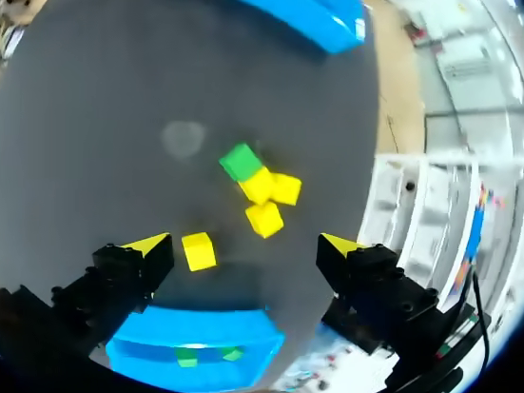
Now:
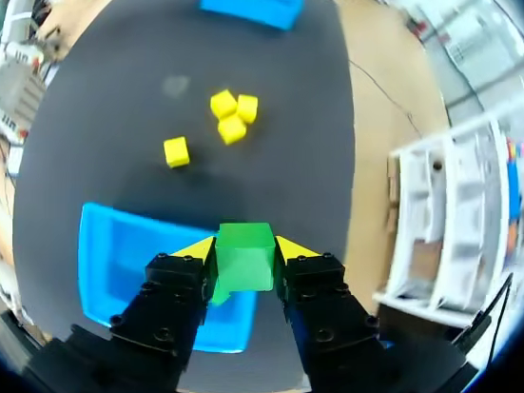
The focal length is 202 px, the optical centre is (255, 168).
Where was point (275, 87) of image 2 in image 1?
[312, 148]
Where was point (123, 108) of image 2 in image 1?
[99, 167]
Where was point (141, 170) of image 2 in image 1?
hidden
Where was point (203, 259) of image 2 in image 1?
on the gripper
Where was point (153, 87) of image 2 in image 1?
[145, 135]
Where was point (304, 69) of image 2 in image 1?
[343, 121]
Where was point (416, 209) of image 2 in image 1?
[381, 218]
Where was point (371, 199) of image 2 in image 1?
hidden
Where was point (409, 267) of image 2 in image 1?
hidden
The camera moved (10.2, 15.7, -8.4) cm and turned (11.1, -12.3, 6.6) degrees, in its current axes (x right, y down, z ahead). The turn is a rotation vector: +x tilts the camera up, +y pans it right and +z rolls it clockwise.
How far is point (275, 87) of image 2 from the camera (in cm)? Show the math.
In image 1: (312, 148)
Lens distortion: too large to triangulate
Depth ≈ 34.1 cm
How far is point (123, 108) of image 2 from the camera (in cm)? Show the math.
In image 1: (99, 167)
Lens distortion: too large to triangulate
Depth ≈ 28.2 cm
